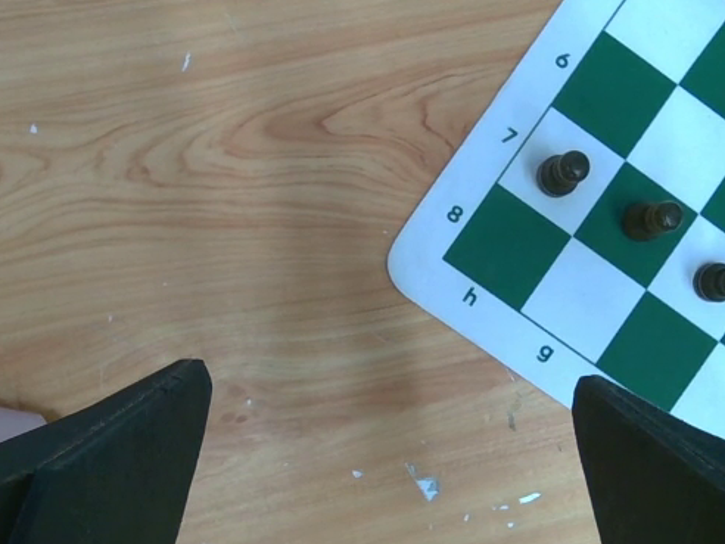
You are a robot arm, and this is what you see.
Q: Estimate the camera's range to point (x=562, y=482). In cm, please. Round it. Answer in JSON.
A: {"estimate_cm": 25}
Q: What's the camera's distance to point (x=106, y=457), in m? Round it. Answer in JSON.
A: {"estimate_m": 0.10}
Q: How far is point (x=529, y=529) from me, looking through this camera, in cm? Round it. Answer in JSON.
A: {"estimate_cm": 25}
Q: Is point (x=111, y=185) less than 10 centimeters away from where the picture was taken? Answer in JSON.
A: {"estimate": false}
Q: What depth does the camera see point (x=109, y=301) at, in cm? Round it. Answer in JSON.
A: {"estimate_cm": 25}
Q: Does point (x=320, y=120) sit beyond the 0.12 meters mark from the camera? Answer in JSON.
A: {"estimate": true}
